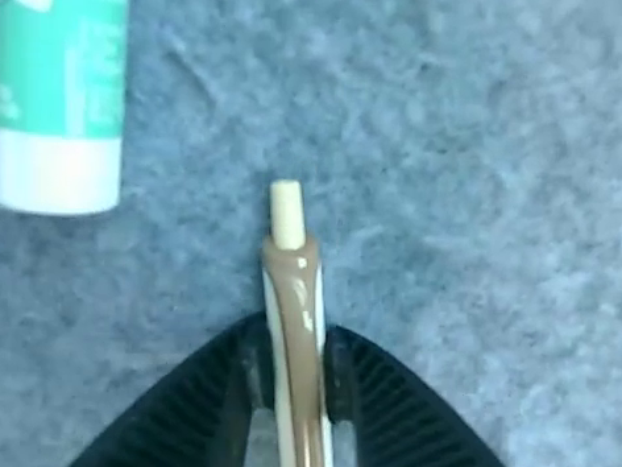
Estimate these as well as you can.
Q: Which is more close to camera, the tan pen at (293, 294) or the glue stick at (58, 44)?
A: The glue stick is in front.
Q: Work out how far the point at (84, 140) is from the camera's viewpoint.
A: That's 91 millimeters.
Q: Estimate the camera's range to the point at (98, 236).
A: It's roughly 114 millimeters from the lens.
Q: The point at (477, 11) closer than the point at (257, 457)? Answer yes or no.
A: yes
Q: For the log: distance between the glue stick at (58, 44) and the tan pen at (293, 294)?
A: About 57 millimeters apart.
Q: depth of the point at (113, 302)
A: Its depth is about 118 millimeters.
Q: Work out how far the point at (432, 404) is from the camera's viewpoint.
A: The point at (432, 404) sits about 99 millimeters away.
